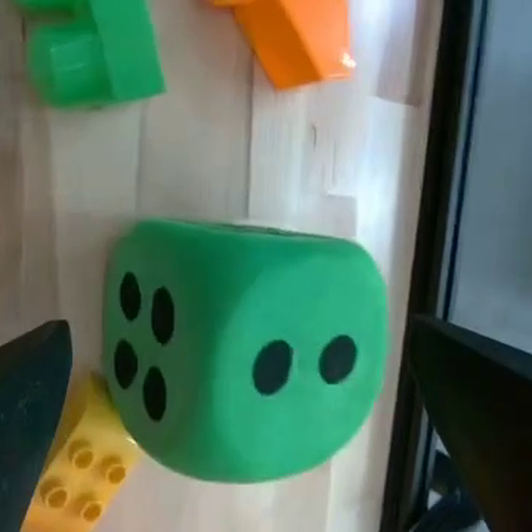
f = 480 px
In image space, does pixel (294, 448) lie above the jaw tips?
no
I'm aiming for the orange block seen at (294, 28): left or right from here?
right
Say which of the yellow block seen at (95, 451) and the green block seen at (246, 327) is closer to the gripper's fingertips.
green block
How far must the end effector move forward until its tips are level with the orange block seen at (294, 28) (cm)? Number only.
11.4
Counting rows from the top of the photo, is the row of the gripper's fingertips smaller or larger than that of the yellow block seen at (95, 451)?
smaller
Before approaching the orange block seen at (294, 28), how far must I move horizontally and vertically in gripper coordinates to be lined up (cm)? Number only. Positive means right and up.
(2.4, 7.6)
